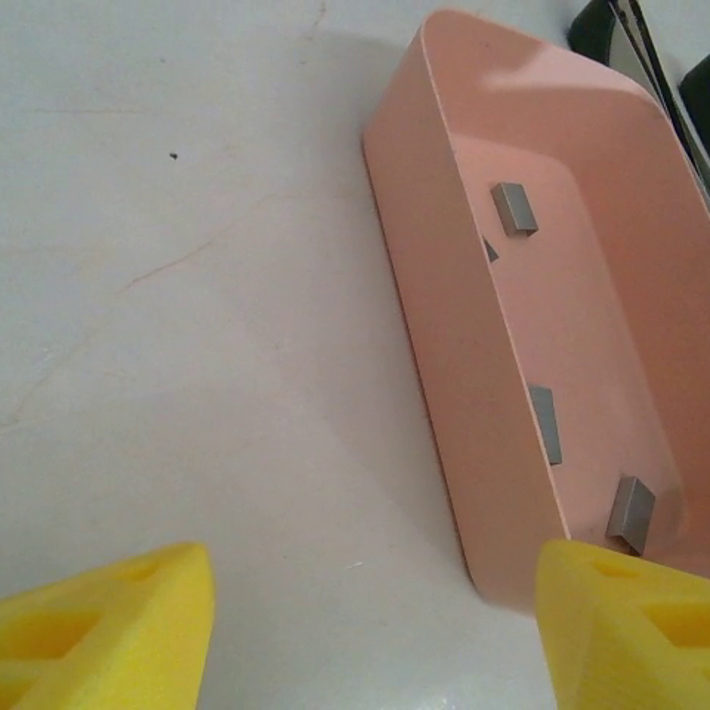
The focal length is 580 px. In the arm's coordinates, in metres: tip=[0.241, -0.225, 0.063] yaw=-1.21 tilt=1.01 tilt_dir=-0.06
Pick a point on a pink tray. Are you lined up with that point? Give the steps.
Pink tray: pixel (616, 309)
Spot straight below the gripper: (258, 585)
Error right in the picture ≈ 0.148 m
Error up in the picture ≈ 0.111 m
Picture right, in the arm's axes = (cos(yaw), sin(yaw)) = (cos(-1.21), sin(-1.21)) = (0.353, -0.936)
Picture up, in the arm's axes = (-sin(yaw), cos(yaw)) = (0.936, 0.353)
Move = error right * picture right + error up * picture up = 0.148 * (0.353, -0.936) + 0.111 * (0.936, 0.353) = (0.156, -0.099) m
New position = tip + move = (0.241, -0.225) + (0.156, -0.099) = (0.397, -0.324) m
Distance to move = sqrt(0.156^2 + (-0.099)^2) = 0.185 m
Lined up (within 0.02 m)? 0.185 >= 0.02, so no
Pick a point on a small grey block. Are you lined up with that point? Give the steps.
Small grey block: pixel (514, 206)
Spot straight below the gripper: (258, 585)
Error right in the picture ≈ 0.087 m
Error up in the picture ≈ 0.135 m
Picture right, in the arm's axes = (cos(yaw), sin(yaw)) = (cos(-1.21), sin(-1.21)) = (0.353, -0.936)
Picture up, in the arm's axes = (-sin(yaw), cos(yaw)) = (0.936, 0.353)
Move = error right * picture right + error up * picture up = 0.087 * (0.353, -0.936) + 0.135 * (0.936, 0.353) = (0.157, -0.034) m
New position = tip + move = (0.241, -0.225) + (0.157, -0.034) = (0.398, -0.259) m
Distance to move = sqrt(0.157^2 + (-0.034)^2) = 0.161 m
Lined up (within 0.02 m)? 0.161 >= 0.02, so no
